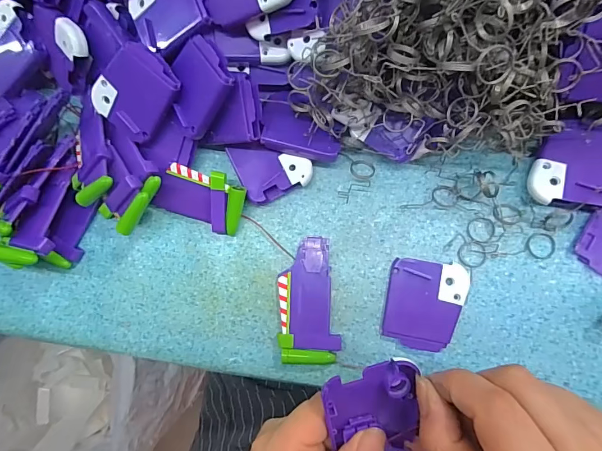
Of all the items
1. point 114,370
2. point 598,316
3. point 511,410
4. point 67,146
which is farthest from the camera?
point 114,370

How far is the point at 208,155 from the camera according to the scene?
12.24 inches

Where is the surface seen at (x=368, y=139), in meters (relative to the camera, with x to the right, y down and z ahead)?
(0.048, -0.061, 0.283)

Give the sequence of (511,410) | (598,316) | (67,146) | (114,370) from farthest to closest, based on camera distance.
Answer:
(114,370) → (67,146) → (598,316) → (511,410)

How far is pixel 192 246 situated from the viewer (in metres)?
0.306

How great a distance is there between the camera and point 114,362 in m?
0.651

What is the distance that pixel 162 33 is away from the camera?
0.884 feet

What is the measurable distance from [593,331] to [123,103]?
36.0 centimetres

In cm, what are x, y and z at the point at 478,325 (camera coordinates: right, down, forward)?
(12.4, 7.0, 27.9)

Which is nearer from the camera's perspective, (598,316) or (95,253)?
(598,316)

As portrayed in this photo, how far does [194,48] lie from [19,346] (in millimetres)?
723

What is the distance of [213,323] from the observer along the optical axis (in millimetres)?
298

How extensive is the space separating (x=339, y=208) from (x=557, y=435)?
0.182 metres

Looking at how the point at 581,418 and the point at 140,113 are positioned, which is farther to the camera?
the point at 140,113

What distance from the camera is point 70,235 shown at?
12.11 inches

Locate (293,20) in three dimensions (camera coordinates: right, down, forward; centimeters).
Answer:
(-0.5, -13.3, 25.5)

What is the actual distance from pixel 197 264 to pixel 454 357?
0.650ft

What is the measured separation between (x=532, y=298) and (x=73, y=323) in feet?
1.127

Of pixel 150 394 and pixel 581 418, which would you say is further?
pixel 150 394

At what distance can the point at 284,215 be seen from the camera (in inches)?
11.82

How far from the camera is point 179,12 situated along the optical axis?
261 mm

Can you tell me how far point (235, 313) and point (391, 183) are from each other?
0.499 feet

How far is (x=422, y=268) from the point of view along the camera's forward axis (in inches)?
11.06
